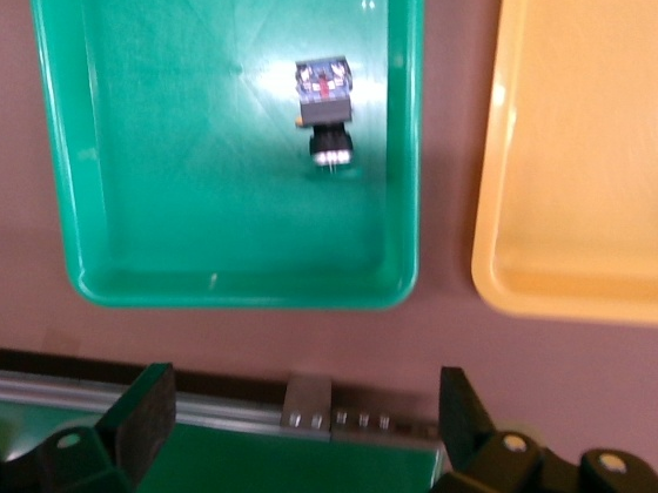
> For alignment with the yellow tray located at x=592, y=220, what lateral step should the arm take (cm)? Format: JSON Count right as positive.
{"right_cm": 20}
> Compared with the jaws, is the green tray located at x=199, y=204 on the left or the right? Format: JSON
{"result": "left"}
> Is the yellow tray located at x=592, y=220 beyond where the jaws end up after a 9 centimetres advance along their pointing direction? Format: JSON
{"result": true}
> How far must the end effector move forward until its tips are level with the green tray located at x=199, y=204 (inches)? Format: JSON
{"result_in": 7}
